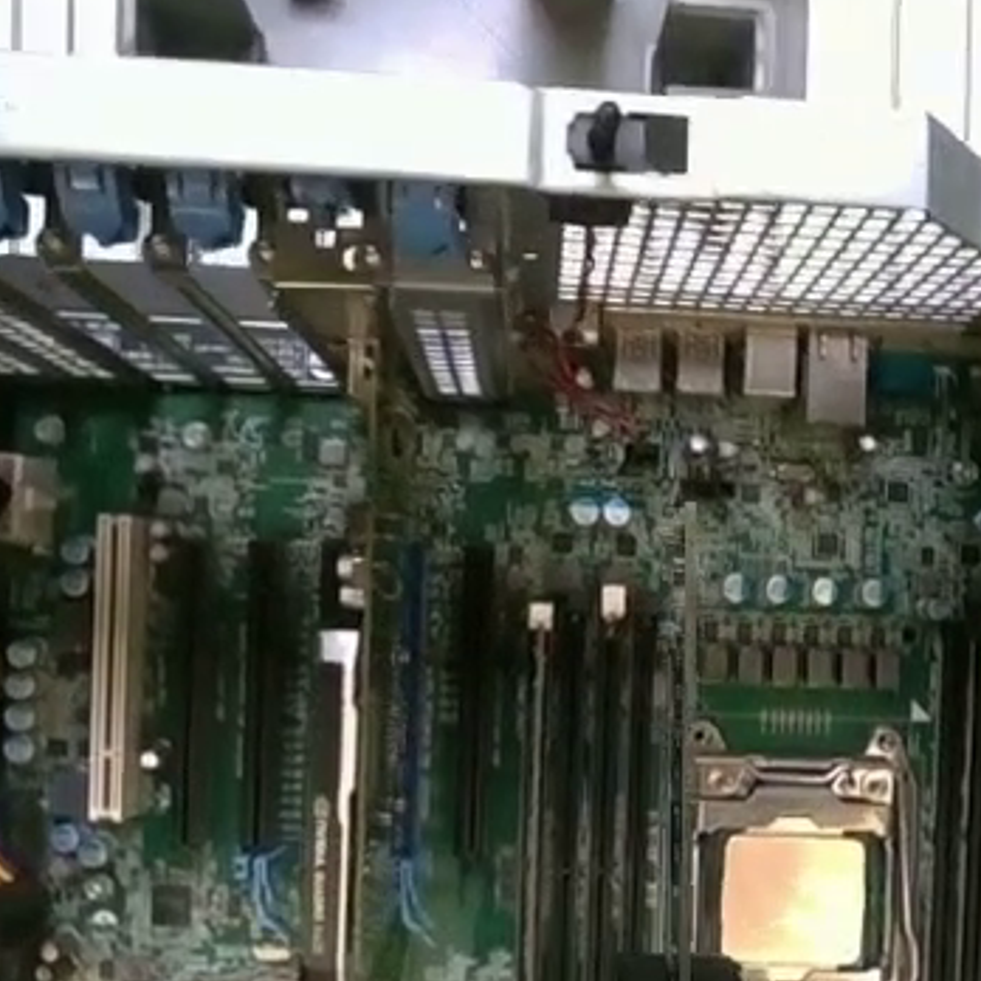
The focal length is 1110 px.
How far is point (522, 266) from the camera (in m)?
0.252
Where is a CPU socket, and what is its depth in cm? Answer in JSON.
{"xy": [799, 900], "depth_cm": 32.8}
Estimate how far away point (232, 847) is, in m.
0.325
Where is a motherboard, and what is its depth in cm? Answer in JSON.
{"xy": [229, 807], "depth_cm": 32.5}
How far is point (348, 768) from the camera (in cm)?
25.7
